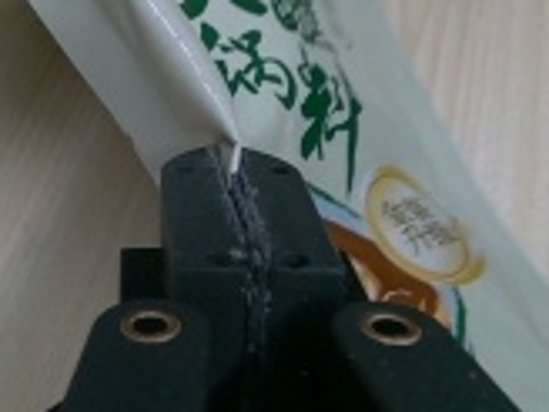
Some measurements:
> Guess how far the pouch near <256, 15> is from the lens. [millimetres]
146
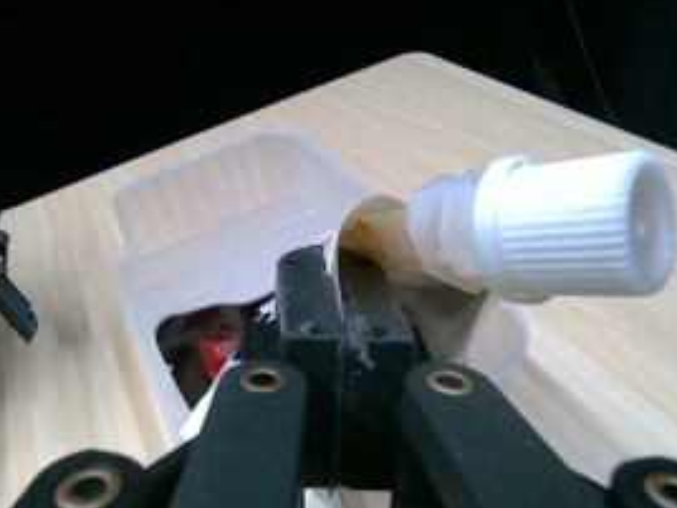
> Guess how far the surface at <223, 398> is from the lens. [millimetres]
66
